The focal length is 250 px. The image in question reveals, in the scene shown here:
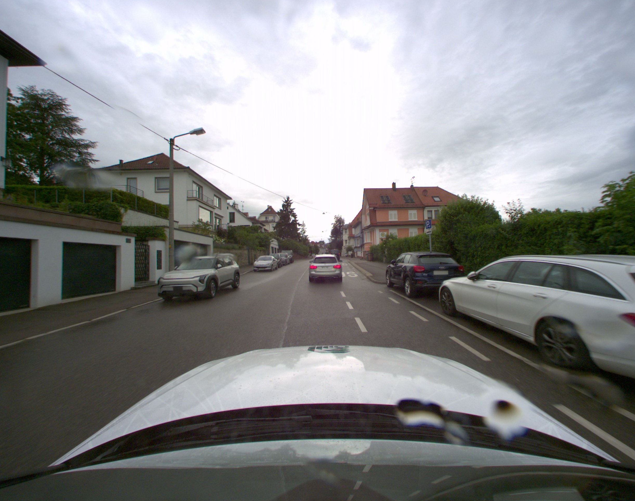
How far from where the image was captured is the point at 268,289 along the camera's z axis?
35.3ft

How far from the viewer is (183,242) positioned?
17.0m

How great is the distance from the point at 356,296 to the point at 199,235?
14.4 m

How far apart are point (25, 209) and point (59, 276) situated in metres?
2.23

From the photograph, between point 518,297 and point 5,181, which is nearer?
point 518,297

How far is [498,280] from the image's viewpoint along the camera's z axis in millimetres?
4237

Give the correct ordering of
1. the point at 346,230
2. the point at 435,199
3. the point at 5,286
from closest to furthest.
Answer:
the point at 5,286
the point at 435,199
the point at 346,230

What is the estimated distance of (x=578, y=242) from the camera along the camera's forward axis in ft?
20.8

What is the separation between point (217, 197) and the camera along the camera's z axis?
37710 millimetres

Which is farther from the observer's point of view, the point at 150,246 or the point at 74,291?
the point at 150,246

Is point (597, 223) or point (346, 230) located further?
point (346, 230)

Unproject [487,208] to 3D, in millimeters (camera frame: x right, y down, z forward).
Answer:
(7973, -1954, 11560)

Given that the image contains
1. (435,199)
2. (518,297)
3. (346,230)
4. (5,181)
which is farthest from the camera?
(346,230)

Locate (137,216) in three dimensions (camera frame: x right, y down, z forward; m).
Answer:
(-11.42, -2.15, 16.50)

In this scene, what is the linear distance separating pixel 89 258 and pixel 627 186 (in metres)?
17.1

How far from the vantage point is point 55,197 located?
49.1 ft

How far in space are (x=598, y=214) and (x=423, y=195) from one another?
4117 cm

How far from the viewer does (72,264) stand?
9372 millimetres

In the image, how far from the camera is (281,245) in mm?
53536

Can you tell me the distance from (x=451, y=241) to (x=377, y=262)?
1481 cm

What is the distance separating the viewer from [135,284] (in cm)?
1223

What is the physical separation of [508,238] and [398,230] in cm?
3378

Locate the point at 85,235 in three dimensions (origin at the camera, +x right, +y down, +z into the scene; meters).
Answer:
(-8.59, -0.53, 9.65)
